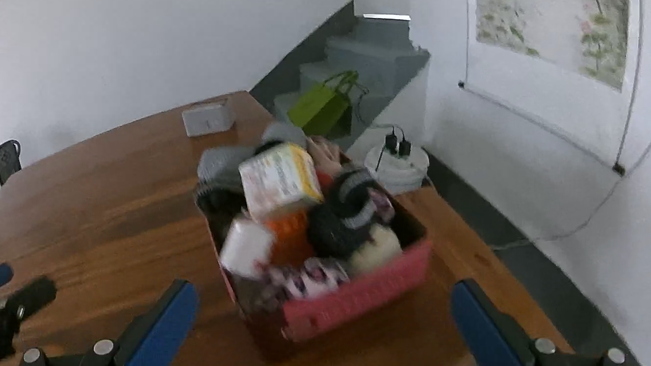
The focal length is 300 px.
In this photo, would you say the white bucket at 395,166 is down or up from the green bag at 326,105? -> down
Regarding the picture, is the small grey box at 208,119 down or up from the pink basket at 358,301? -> up
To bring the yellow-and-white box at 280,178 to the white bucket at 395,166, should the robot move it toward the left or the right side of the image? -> right
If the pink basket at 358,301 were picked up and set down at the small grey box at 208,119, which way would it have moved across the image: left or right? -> left
